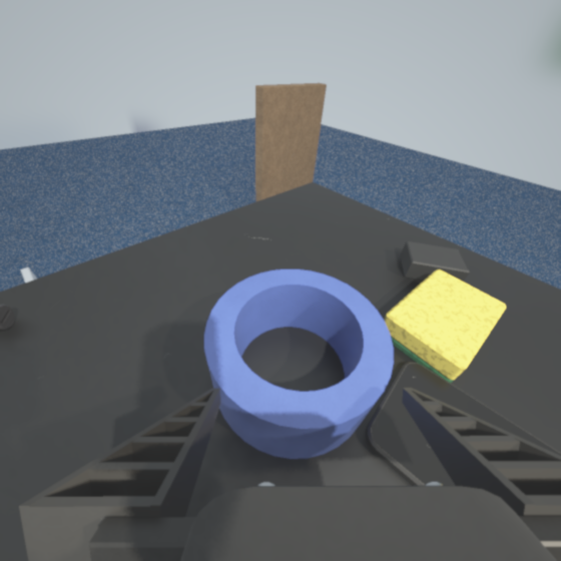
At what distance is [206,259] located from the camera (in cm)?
27.2

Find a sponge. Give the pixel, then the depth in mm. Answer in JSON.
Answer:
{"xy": [443, 324], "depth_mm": 194}

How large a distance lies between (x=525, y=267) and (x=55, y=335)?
8.526 ft

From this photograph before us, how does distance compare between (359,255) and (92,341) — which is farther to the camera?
(359,255)

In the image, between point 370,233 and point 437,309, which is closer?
point 437,309

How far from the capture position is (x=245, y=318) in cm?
17.5

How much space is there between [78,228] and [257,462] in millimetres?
2367

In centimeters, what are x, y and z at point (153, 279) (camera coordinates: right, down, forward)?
(-12.0, 0.0, 24.5)

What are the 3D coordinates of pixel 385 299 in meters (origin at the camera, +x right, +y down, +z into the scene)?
(0.099, 0.017, 0.245)

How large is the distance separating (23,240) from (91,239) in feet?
1.413

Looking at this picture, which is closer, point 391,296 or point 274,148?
point 391,296

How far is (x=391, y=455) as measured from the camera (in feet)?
0.469

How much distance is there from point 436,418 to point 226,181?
290.8 cm

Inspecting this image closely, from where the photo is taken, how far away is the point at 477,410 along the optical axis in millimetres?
164

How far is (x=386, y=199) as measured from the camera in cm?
262.6

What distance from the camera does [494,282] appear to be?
0.274 m

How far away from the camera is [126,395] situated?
166 mm

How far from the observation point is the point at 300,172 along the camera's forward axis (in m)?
1.915
